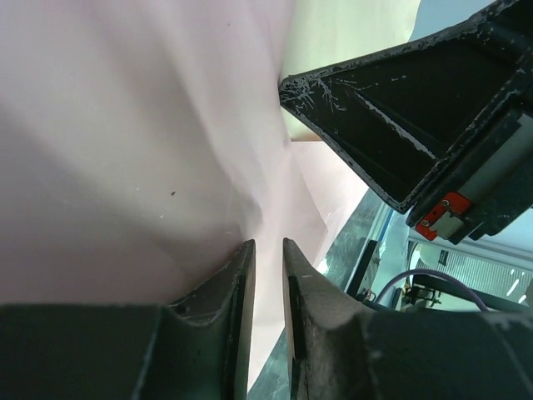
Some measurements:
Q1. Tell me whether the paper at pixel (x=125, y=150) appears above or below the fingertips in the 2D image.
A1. Above.

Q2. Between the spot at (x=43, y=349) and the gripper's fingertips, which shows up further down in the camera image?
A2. The spot at (x=43, y=349).

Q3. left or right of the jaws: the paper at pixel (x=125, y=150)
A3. Left.

